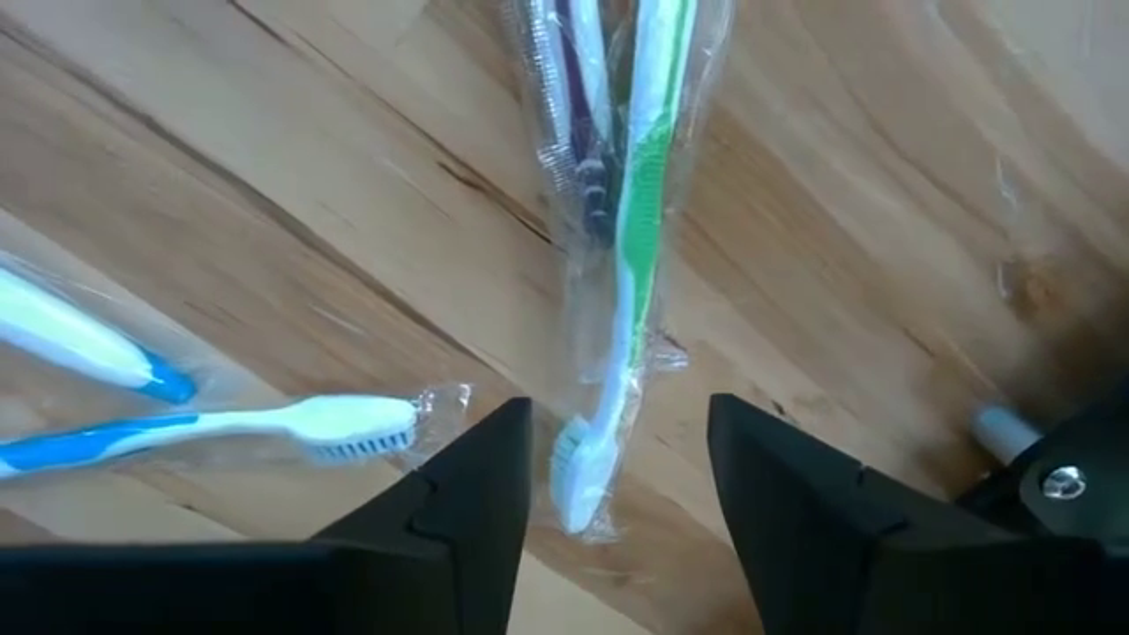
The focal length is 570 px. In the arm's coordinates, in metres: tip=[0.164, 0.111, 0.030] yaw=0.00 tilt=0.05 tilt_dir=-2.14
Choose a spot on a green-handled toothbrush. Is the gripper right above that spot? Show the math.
Green-handled toothbrush: pixel (621, 265)
Where the gripper would land: (625, 350)
Offset right in the image ≈ -0.001 m
Offset up in the image ≈ 0.021 m
Image right, in the arm's axes = (cos(yaw), sin(yaw)) = (cos(0.00), sin(0.00)) = (1.000, 0.000)
Image up, in the arm's axes = (-sin(yaw), cos(yaw)) = (0.000, 1.000)
Move = offset right * image right + offset up * image up = -0.001 * (1.000, 0.000) + 0.021 * (0.000, 1.000) = (-0.001, 0.021) m
New position = tip + move = (0.164, 0.111) + (-0.001, 0.021) = (0.163, 0.132) m
Distance to move = sqrt((-0.001)^2 + 0.021^2) = 0.021 m
Lined up (within 0.02 m)? 0.021 >= 0.02, so no
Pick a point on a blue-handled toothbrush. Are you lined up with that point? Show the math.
Blue-handled toothbrush: pixel (214, 433)
Where the gripper would land: (625, 350)
Offset right in the image ≈ -0.108 m
Offset up in the image ≈ -0.028 m
Image right, in the arm's axes = (cos(yaw), sin(yaw)) = (cos(0.00), sin(0.00)) = (1.000, 0.000)
Image up, in the arm's axes = (-sin(yaw), cos(yaw)) = (0.000, 1.000)
Move = offset right * image right + offset up * image up = -0.108 * (1.000, 0.000) + (-0.028) * (0.000, 1.000) = (-0.108, -0.028) m
New position = tip + move = (0.164, 0.111) + (-0.108, -0.028) = (0.056, 0.083) m
Distance to move = sqrt((-0.108)^2 + (-0.028)^2) = 0.112 m
Lined up (within 0.02 m)? 0.112 >= 0.02, so no
